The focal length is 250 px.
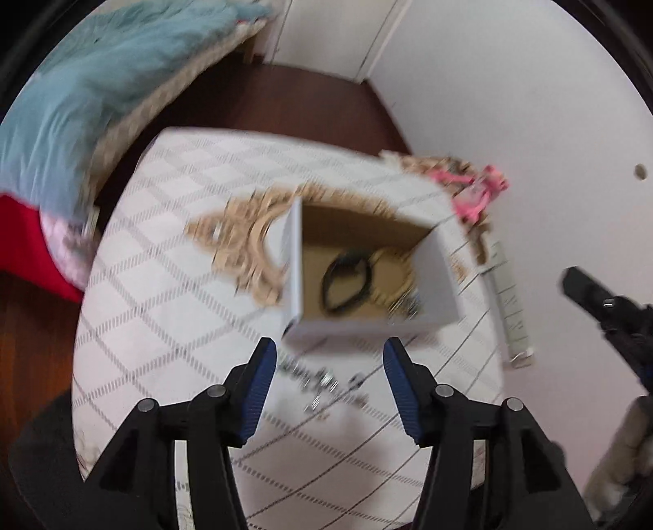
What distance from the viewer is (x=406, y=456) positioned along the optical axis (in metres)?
0.218

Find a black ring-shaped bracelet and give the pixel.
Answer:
[347, 285]

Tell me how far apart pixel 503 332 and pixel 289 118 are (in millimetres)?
1444

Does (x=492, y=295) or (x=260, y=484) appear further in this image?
(x=492, y=295)

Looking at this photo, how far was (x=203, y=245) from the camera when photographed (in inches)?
9.89

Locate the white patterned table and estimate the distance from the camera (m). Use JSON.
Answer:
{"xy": [171, 253], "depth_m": 0.234}

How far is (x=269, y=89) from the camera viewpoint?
4.266 ft

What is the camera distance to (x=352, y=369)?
0.248 metres

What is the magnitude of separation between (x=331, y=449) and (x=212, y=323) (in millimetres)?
170

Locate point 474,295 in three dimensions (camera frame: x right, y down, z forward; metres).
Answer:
(0.241, 0.031, 0.363)

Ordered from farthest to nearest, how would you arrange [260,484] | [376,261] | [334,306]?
[376,261]
[334,306]
[260,484]

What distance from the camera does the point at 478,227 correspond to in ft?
2.613

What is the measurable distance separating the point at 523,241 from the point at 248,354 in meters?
0.856

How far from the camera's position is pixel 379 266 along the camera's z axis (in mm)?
315

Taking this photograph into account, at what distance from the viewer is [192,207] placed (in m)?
0.265

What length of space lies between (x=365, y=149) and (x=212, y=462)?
146.0 cm

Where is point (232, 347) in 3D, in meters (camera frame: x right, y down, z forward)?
(-0.090, 0.066, 0.218)

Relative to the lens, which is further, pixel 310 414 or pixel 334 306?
pixel 334 306

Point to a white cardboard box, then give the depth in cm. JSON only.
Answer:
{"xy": [436, 281], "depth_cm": 28.1}

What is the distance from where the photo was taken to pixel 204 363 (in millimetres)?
202
